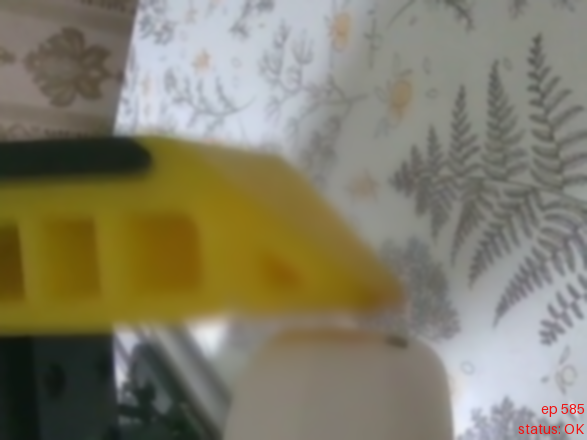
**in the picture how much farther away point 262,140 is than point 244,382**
I'd say 32.9 centimeters.

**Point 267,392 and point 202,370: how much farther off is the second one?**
My estimate is 37.9 centimeters.

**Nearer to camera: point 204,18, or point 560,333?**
Going with point 560,333.

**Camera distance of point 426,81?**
That's 31.1 centimeters.

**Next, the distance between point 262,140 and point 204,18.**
Roughly 11.6 centimeters.

